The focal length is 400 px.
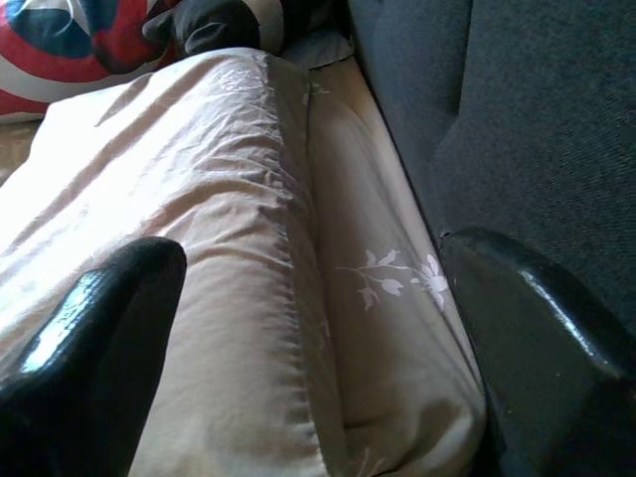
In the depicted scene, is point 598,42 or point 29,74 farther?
point 29,74

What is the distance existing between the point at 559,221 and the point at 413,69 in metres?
0.230

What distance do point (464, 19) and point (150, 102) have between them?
405 millimetres

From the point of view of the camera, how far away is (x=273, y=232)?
327 mm

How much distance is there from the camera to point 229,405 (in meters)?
0.226

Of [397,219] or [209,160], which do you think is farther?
[397,219]

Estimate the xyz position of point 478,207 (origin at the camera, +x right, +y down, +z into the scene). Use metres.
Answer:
(0.105, -0.018, 0.262)

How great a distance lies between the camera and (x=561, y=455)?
0.067 metres

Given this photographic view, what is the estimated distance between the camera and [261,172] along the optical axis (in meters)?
0.381

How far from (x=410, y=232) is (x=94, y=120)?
0.447 meters

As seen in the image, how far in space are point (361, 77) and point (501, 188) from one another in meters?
0.562

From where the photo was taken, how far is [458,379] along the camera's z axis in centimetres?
34.7

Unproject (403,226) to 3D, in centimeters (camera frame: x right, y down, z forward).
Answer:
(10.3, -1.0, 48.0)

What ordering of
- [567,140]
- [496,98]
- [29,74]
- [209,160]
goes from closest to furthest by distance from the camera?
1. [567,140]
2. [496,98]
3. [209,160]
4. [29,74]

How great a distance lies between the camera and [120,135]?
473mm

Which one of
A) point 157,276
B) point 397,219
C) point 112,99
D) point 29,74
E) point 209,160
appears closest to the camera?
point 157,276

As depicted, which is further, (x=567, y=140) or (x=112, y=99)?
(x=112, y=99)

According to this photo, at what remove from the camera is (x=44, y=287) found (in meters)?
0.318

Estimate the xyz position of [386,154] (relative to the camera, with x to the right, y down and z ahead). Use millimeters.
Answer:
(97, -113, 569)

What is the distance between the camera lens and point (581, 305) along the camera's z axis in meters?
0.065

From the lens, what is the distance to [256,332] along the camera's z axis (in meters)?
0.260

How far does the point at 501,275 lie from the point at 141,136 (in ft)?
1.562

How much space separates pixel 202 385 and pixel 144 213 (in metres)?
0.183
